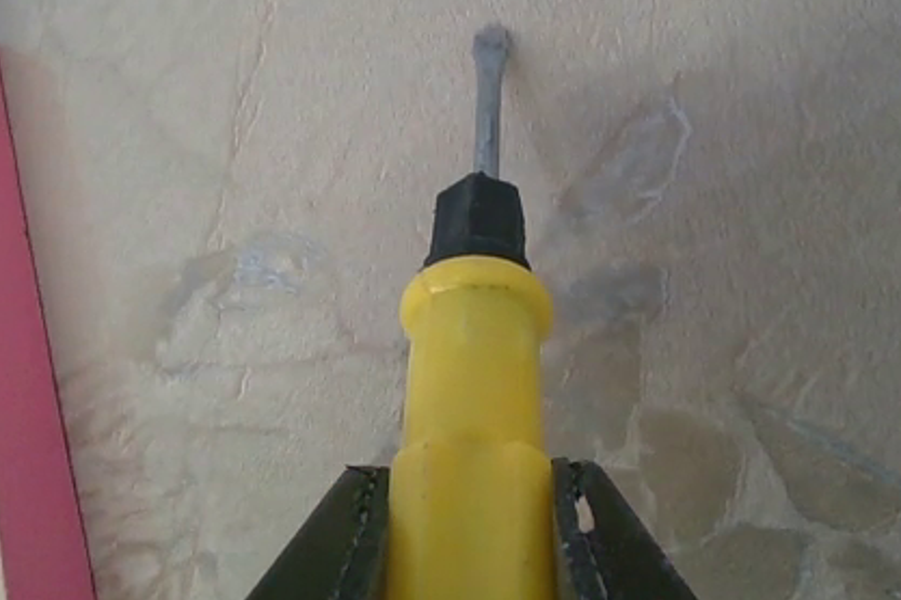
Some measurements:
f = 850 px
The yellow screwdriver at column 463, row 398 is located 15 millimeters from the end effector's fingertips.
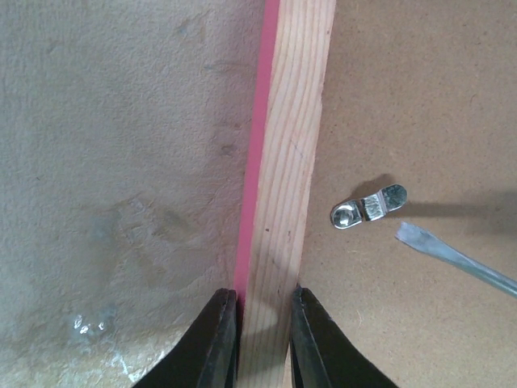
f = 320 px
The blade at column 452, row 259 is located 65 millimeters from the end effector's fingertips.
